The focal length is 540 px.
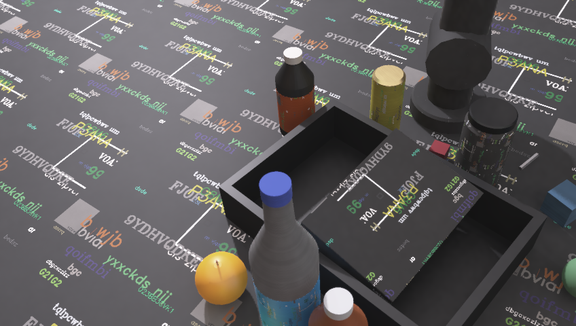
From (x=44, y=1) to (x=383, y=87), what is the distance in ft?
3.133

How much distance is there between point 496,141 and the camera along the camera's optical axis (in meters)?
0.765

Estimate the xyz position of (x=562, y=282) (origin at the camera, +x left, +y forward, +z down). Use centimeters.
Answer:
(-37.7, 74.6, 16.5)

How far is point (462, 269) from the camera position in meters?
0.766

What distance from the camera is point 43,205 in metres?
0.899

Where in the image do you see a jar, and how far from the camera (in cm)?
[487,138], 76.5 cm

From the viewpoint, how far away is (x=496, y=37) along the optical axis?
114.1 cm

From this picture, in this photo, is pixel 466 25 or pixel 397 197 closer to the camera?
pixel 397 197

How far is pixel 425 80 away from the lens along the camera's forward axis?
3.294ft

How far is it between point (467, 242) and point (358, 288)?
21.7cm

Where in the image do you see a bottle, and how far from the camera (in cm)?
(294, 91), 88.5 cm

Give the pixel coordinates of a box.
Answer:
(390, 214)

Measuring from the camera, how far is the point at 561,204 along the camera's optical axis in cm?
78.9

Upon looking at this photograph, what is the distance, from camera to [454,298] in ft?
2.417

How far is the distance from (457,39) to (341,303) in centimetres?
47.7

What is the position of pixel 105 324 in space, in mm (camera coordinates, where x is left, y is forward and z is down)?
(250, 744, 222)

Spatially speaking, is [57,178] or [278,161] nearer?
[278,161]

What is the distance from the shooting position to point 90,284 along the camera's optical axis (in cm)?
78.9

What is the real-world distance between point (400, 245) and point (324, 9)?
724mm

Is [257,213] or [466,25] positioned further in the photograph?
[466,25]

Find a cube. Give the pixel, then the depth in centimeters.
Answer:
[561, 204], 78.8 centimeters
